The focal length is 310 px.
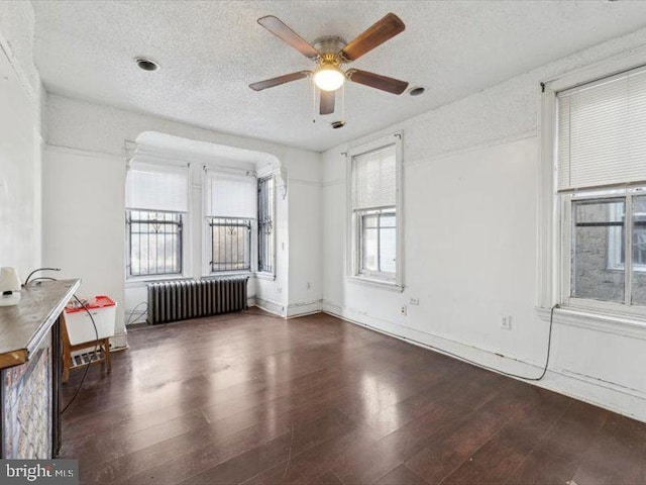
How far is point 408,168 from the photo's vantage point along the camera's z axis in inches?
153

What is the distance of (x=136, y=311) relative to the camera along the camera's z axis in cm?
474

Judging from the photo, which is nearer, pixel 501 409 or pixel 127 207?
pixel 501 409

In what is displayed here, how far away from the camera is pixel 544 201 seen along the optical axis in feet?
8.87

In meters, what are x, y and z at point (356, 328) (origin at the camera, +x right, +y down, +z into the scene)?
(0.48, 1.23, 4.42)

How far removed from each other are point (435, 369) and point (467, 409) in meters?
0.71

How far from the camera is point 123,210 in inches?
144

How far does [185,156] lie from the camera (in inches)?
203

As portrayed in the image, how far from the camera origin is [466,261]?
10.8 feet

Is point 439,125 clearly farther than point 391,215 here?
No

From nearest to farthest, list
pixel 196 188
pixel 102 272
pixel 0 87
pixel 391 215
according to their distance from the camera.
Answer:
pixel 0 87 → pixel 102 272 → pixel 391 215 → pixel 196 188

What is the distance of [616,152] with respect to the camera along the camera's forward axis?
93.8 inches

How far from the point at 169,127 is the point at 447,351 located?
14.1ft

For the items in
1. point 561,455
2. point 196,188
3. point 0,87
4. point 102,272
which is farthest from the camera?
point 196,188

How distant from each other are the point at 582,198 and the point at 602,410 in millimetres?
1660

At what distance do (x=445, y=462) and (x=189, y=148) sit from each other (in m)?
4.94

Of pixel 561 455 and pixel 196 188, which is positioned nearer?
pixel 561 455

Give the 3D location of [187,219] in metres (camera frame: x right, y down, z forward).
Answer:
(-2.28, -0.38, 5.21)

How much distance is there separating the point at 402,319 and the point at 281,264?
2.21m

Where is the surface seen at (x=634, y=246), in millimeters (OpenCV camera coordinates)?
(2368, 27, 2361)

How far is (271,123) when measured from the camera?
4.03m

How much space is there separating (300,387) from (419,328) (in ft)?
5.70

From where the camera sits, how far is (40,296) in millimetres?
1438
